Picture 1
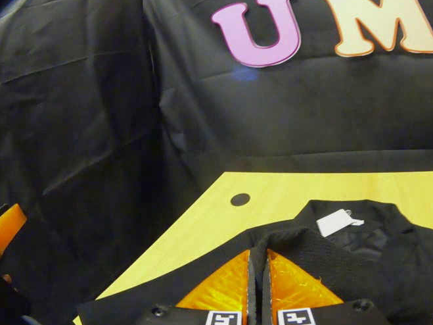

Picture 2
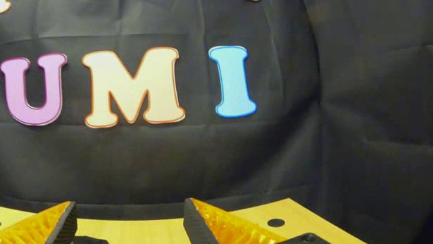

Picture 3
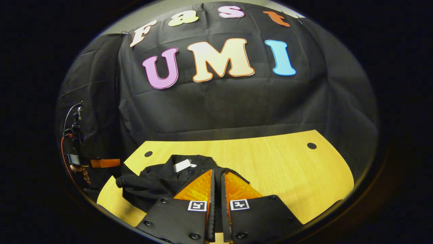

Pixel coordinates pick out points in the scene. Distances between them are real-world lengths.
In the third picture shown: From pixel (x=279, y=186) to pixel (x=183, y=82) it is 75 cm.
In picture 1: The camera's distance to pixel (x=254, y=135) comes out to 80 cm.
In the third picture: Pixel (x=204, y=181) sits 11 cm from the camera.
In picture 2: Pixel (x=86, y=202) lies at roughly 71 cm from the camera.
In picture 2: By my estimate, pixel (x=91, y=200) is 72 cm from the camera.
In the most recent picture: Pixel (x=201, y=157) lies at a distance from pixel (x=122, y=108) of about 86 cm.
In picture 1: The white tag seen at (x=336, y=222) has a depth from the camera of 36 cm.
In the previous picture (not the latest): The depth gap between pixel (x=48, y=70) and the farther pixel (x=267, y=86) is 26 cm.
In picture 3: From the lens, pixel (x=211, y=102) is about 66 cm away.
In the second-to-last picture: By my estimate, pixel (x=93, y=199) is 72 cm from the camera.
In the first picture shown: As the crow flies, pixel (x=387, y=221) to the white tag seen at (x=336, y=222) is 10 cm.
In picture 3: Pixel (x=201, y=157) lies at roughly 44 cm from the camera.
